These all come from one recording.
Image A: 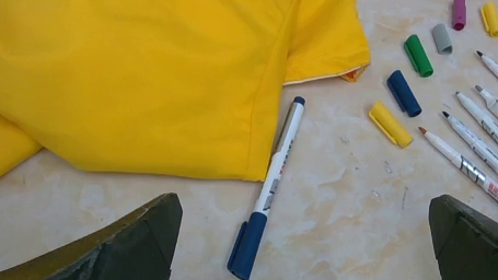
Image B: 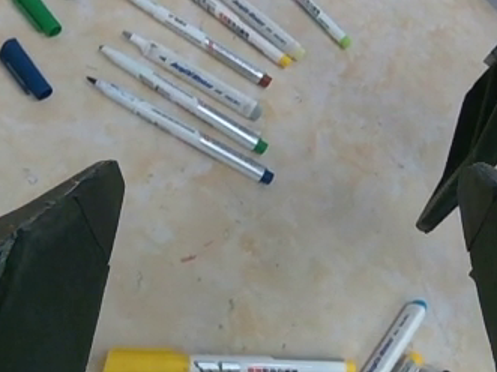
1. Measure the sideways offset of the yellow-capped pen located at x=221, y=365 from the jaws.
left 3.5 centimetres
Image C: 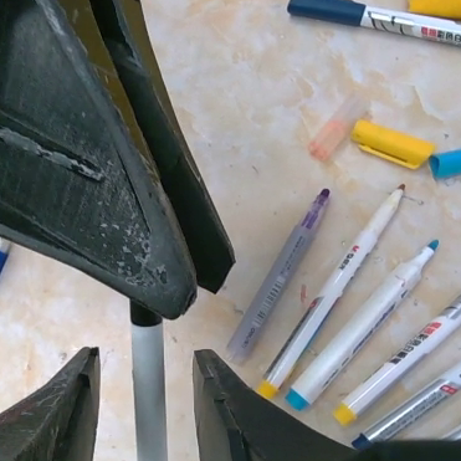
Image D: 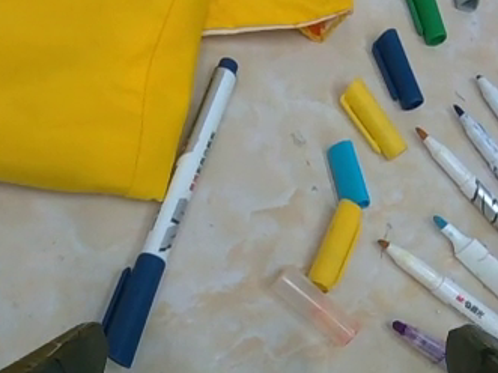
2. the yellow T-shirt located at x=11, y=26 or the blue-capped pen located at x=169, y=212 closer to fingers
the blue-capped pen
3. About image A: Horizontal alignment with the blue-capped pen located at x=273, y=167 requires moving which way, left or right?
left
